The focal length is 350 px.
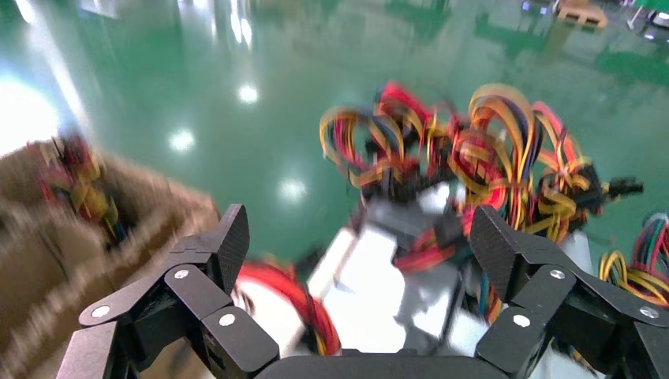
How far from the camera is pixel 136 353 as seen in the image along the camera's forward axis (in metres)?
0.089

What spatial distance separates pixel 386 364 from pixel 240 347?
0.030 m

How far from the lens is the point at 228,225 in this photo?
0.127 metres

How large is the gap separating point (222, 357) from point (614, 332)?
9.5 centimetres

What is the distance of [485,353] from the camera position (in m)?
0.068

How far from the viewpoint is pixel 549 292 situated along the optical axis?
88mm

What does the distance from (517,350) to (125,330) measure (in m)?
0.089

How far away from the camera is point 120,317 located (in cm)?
8.2

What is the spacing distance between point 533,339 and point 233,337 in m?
0.064

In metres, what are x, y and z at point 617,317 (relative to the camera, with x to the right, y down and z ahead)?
(0.070, 0.031, 0.085)

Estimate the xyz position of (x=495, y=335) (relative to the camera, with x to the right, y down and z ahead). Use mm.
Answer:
(34, 30, 73)

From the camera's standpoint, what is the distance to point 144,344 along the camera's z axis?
9.0cm

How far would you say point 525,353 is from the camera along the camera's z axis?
68 mm

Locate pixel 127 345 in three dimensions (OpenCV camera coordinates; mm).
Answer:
(-51, 37, 83)

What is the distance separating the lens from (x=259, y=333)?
0.075 meters

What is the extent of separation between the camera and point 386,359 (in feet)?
0.214

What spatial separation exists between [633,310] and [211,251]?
0.117 meters
